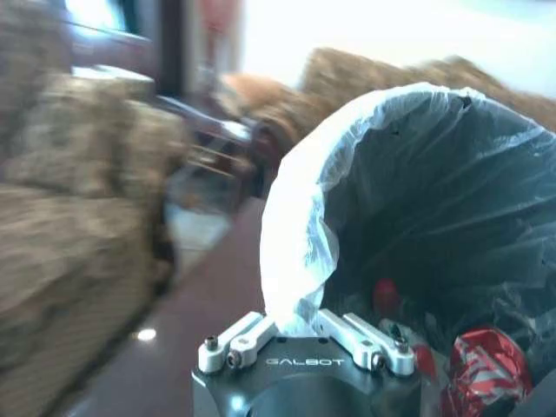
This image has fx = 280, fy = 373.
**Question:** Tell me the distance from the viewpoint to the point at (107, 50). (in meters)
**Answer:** Roughly 2.326 m

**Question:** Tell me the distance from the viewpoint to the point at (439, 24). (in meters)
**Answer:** Roughly 1.885 m

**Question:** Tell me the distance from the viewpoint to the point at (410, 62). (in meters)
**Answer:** Roughly 1.988 m

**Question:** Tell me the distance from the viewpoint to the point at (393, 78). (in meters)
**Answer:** Roughly 1.790 m

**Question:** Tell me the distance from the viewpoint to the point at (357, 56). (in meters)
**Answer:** Roughly 1.875 m

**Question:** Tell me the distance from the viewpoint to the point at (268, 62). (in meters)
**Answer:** Roughly 2.310 m

